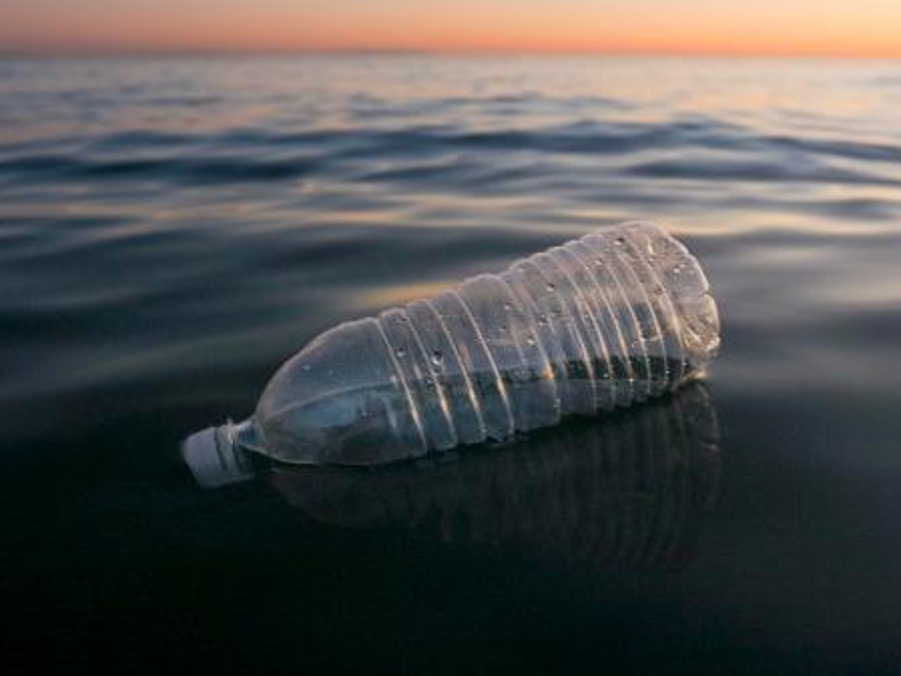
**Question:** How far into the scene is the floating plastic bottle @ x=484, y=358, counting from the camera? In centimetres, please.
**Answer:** 34.4 cm

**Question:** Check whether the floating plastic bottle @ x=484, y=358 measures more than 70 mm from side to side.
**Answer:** no

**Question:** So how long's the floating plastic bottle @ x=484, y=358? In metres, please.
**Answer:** 0.195 m

